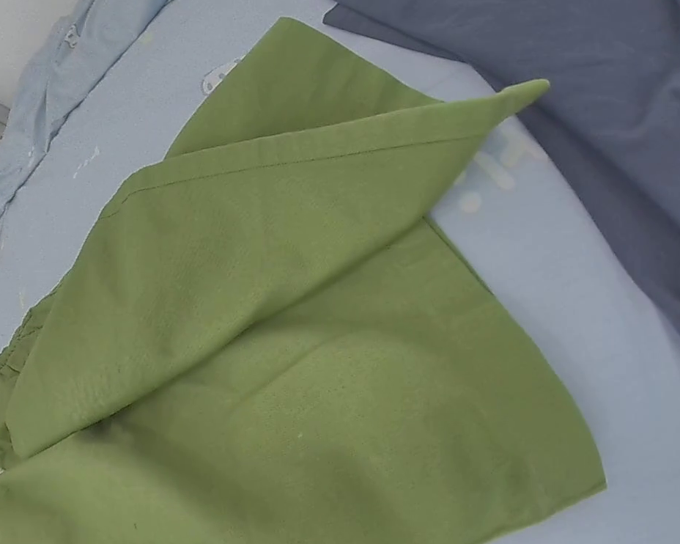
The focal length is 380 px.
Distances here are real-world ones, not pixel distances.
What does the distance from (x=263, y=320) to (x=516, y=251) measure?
0.124 m

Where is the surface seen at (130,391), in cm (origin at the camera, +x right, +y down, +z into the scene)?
(-12.2, 6.8, 19.3)

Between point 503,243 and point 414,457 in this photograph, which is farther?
point 503,243

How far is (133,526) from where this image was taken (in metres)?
0.160

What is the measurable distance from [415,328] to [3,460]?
35.9 centimetres

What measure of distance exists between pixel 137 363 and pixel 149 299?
0.125ft

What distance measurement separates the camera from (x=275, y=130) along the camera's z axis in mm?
208

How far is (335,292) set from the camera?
0.619 ft

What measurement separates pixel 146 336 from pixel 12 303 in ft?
1.287

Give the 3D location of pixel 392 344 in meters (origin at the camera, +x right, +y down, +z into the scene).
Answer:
(0.023, 0.030, 0.169)

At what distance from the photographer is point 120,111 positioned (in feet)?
1.401

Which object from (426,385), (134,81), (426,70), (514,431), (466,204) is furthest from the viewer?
(134,81)

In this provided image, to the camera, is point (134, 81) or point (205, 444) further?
point (134, 81)

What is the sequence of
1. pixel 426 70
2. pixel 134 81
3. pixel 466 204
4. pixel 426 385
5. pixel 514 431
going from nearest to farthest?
pixel 514 431 → pixel 426 385 → pixel 466 204 → pixel 426 70 → pixel 134 81

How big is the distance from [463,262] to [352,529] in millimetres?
123

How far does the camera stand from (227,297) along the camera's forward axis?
0.192m

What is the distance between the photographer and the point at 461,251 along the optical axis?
18.1 centimetres

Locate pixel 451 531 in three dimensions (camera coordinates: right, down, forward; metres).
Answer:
(0.049, 0.092, 0.127)

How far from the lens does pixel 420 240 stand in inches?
7.32

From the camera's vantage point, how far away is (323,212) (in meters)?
0.191

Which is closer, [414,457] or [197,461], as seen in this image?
[414,457]

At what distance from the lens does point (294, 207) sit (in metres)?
0.193

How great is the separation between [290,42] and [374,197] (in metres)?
0.102
